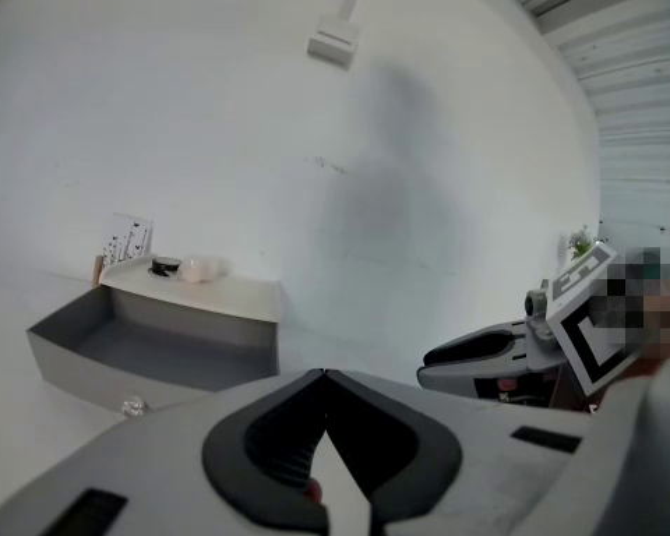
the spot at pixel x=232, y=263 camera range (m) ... 0.349
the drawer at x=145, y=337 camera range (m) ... 0.204
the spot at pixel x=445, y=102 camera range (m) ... 0.404
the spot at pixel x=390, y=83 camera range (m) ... 0.361
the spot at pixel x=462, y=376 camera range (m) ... 0.143
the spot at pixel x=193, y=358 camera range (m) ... 0.214
